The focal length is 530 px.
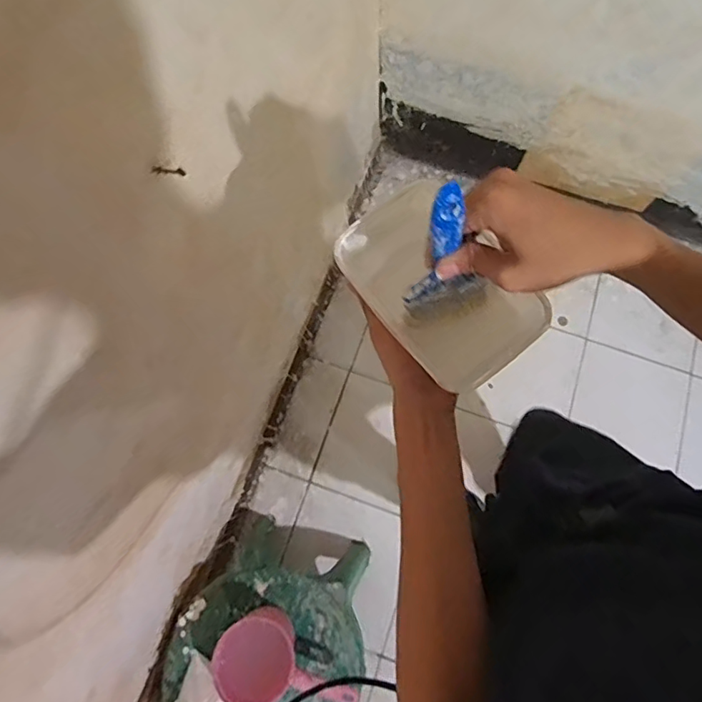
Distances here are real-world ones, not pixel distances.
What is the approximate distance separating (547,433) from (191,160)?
755 millimetres

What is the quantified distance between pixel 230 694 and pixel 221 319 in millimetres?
681

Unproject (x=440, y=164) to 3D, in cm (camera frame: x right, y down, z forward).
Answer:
(28.7, -60.4, 162.6)

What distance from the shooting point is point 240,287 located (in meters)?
0.894

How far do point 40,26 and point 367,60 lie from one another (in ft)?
3.139

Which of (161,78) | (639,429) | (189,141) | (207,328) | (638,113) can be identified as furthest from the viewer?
(639,429)

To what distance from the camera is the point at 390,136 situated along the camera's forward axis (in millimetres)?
1566

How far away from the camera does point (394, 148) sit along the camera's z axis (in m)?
1.590

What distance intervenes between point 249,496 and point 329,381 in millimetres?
351

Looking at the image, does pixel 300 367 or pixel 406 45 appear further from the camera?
pixel 300 367

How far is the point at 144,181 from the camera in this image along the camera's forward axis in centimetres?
50.1

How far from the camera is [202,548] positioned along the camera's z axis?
4.063 feet

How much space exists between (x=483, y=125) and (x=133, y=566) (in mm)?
1220

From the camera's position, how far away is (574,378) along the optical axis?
1465mm

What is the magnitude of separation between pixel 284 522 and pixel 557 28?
129.6 cm

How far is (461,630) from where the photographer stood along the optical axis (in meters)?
0.425

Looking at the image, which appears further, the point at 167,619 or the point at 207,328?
the point at 167,619

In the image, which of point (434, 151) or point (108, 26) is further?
point (434, 151)

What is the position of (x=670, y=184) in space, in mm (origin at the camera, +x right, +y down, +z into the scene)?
(840, -437, 1292)

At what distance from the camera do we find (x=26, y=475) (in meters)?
0.603

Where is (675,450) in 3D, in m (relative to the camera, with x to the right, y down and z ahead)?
(0.851, 0.253, 1.390)

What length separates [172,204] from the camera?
0.582 meters

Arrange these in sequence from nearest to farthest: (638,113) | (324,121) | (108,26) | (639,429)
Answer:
(108,26) → (324,121) → (638,113) → (639,429)
